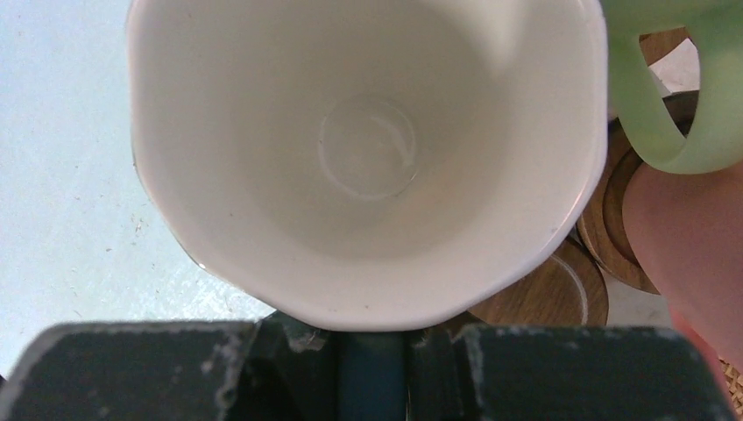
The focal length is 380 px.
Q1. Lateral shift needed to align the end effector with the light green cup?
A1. right 7.6 cm

